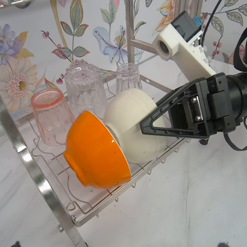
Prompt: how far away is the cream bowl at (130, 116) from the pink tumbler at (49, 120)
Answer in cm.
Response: Roughly 15.1 cm.

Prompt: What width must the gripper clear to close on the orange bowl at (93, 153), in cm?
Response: Approximately 6.8 cm.

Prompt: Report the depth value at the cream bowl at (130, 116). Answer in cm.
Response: Estimated at 27.3 cm.

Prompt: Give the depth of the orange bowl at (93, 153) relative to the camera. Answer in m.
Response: Looks like 0.243 m.

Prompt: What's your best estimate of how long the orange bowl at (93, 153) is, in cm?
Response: Around 9.7 cm, longest side.

